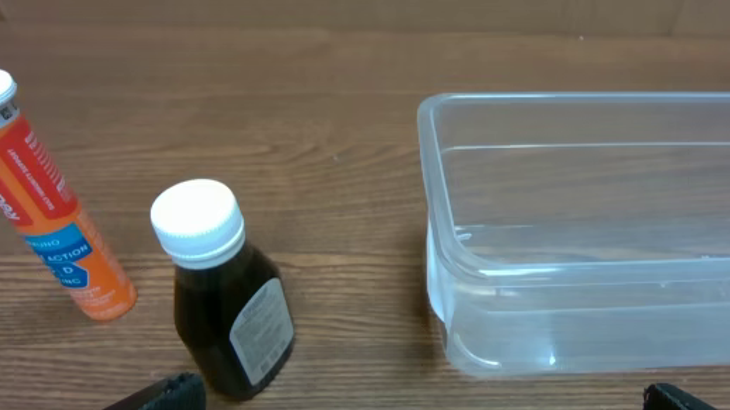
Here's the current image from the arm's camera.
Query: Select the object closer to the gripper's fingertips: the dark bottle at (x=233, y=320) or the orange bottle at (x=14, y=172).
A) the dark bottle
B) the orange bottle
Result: A
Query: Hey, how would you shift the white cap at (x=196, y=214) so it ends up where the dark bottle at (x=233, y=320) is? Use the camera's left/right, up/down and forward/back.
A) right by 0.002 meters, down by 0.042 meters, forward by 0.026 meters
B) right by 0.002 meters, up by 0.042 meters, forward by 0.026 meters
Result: A
